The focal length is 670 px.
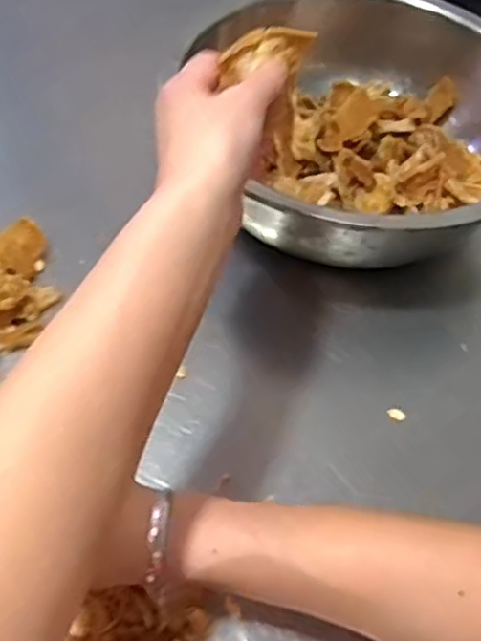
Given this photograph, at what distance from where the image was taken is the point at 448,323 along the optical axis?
0.62 meters

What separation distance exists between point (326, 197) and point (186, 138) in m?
0.24

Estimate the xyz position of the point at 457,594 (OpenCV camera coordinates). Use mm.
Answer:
(104, 130, 338)

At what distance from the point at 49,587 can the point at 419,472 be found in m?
0.33

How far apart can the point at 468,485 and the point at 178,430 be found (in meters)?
0.21

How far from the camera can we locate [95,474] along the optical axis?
0.25 meters

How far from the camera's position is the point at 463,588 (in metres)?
0.34

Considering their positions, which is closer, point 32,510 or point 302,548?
point 32,510

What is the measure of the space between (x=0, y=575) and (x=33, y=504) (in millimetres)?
23

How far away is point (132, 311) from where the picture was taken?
10.81 inches

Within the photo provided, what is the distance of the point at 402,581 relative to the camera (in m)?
0.34

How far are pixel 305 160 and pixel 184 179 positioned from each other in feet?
1.04

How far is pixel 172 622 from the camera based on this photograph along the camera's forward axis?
1.365 feet

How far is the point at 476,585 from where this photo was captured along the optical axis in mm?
335

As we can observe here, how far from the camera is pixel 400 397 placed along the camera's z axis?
52.1 centimetres

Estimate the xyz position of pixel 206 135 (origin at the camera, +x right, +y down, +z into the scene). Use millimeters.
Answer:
(-16, -86, 304)

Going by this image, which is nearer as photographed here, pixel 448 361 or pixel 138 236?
pixel 138 236

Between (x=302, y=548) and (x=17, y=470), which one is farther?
(x=302, y=548)

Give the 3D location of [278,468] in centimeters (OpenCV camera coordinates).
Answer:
(2.7, 10.4, 49.0)

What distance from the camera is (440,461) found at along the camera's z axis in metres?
0.50

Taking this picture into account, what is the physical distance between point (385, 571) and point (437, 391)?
0.20 metres

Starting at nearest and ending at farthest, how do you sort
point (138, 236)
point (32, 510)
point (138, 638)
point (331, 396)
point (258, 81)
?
1. point (32, 510)
2. point (138, 236)
3. point (258, 81)
4. point (138, 638)
5. point (331, 396)

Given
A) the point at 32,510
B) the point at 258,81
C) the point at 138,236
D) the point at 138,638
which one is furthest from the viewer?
the point at 138,638
